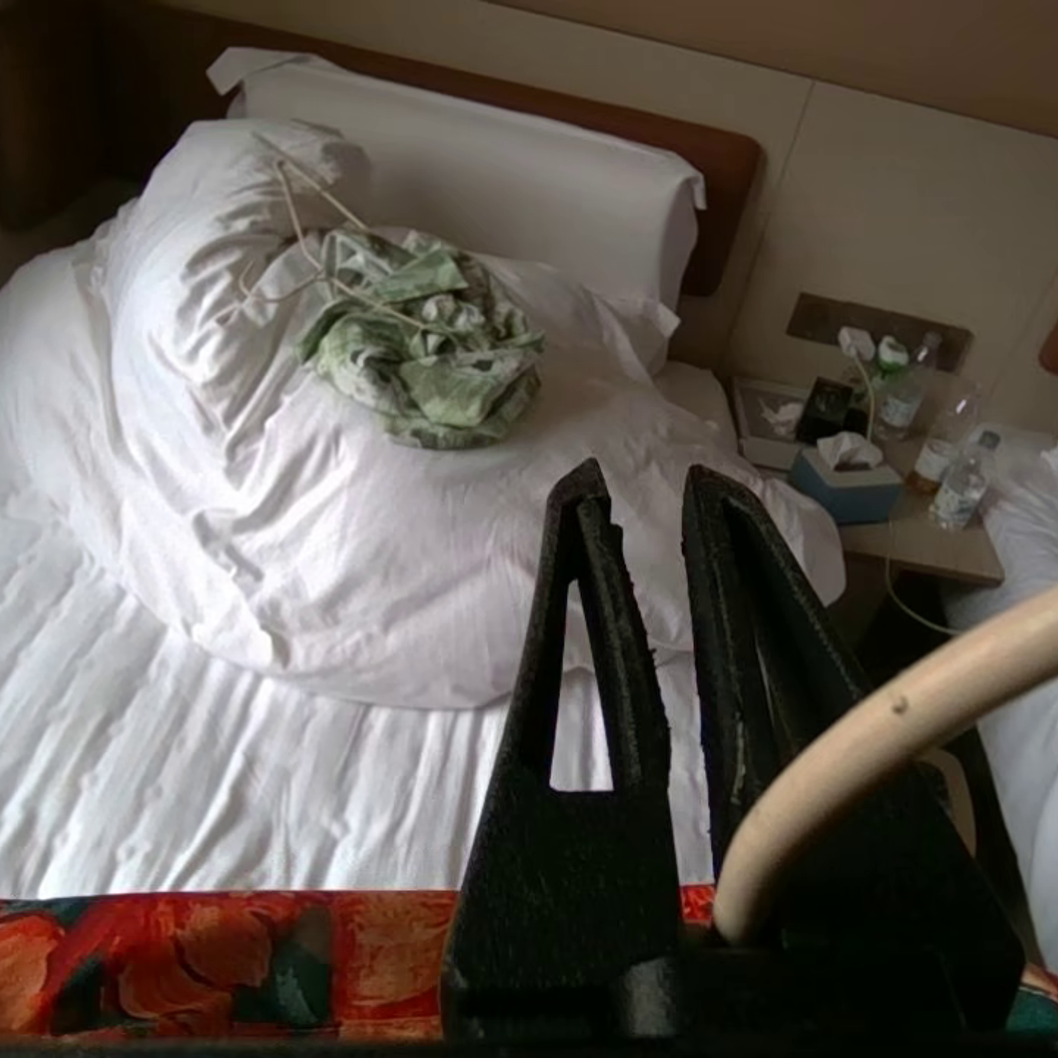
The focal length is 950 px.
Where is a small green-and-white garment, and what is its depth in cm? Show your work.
Pixel: (422, 347)
Edges: (322, 254), (520, 419)
Size in pixels = √((520 − 322)² + (419 − 254)²) = 258 px
Physical size ≈ 28.7 cm
Depth = focal length × physical size / size in pixels = 950 × 28.7 / 258 = 105.7 cm
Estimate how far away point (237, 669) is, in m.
1.070
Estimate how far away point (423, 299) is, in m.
1.044
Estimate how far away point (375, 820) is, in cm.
95.6
